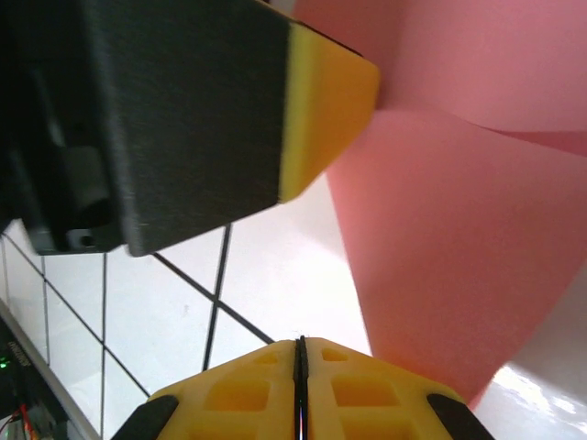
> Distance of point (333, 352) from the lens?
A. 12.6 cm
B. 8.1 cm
B
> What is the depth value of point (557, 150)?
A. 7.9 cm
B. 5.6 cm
A
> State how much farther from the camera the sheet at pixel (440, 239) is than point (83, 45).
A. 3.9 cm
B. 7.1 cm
A
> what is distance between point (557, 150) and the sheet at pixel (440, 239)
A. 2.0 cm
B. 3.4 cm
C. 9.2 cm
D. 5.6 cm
B
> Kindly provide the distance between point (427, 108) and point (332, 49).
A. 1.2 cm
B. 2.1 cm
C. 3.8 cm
C
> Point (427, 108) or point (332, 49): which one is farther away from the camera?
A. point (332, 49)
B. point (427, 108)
B
